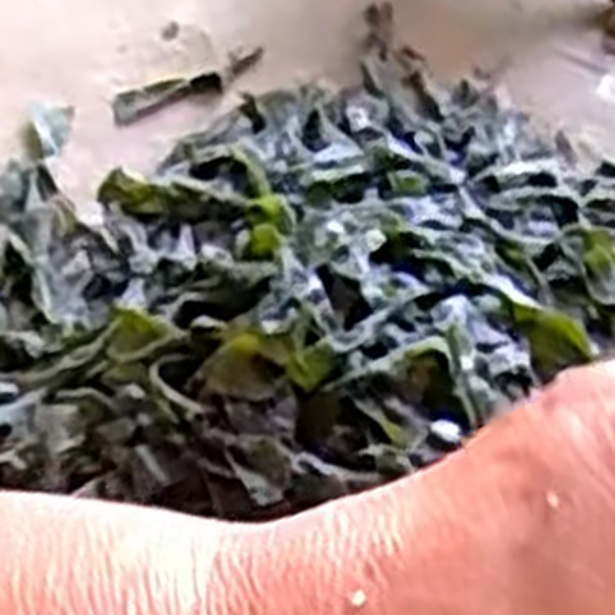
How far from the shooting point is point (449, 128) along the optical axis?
93.9cm

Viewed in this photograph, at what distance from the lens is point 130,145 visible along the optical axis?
0.96 meters

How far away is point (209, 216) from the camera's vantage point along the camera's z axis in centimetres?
85.5

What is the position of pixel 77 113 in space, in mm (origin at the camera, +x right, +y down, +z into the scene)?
(-155, -132, 970)

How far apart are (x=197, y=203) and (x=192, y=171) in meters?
0.04

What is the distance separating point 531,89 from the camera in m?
1.00

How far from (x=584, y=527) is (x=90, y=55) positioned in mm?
871

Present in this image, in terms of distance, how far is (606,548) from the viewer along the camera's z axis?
0.584 ft

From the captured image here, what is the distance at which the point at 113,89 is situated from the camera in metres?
0.99

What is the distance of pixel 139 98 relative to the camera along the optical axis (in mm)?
973

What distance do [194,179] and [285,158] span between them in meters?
0.06

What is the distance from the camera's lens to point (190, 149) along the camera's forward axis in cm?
92.7

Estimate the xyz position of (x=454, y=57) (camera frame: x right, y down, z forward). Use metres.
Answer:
(0.107, -0.182, 1.015)

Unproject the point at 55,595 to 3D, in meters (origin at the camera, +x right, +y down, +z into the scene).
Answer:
(-0.033, 0.038, 0.195)

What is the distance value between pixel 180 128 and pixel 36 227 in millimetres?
125

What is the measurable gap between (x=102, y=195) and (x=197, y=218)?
0.07 m

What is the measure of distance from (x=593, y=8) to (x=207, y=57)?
0.29m

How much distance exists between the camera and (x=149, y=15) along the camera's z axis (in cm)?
102.8
